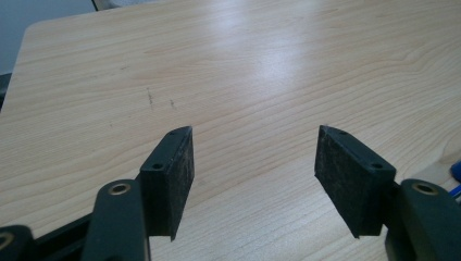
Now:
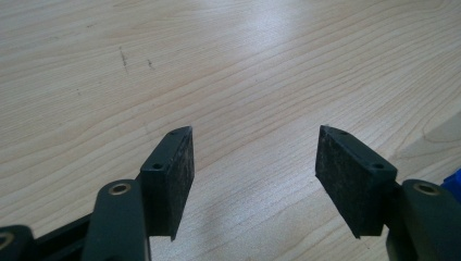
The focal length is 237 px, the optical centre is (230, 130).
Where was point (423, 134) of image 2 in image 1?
[404, 179]
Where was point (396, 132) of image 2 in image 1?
hidden
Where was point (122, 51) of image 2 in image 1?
[149, 91]
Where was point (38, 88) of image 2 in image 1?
[77, 118]
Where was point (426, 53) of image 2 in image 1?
[409, 109]
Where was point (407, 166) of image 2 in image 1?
hidden
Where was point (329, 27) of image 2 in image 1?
[327, 82]
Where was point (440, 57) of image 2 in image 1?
[421, 113]
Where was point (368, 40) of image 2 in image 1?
[359, 95]
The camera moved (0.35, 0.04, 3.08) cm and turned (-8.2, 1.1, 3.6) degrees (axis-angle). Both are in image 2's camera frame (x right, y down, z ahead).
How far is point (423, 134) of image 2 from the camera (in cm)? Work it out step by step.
Same point in image 1: (404, 179)
Lens distortion: small
With the camera's turn undone = (404, 179) rotated by (8.2, -1.1, -3.6) degrees = (396, 134)
Shift in x = 396 − 423 = -27 px
Pixels from centre = 396 − 230 = 166 px
Depth = (focal length × move right − pixels from centre × move ahead) ÷ shift = (237 × 0.35 − 166 × 3.08) ÷ (-27) = (82.95 − 511.28) ÷ (-27) = -428.33 ÷ (-27) = 15.9 cm
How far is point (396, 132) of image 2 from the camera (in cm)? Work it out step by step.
Same point in image 1: hidden, so can't triangulate
Depth by eye ≈ 16.2 cm
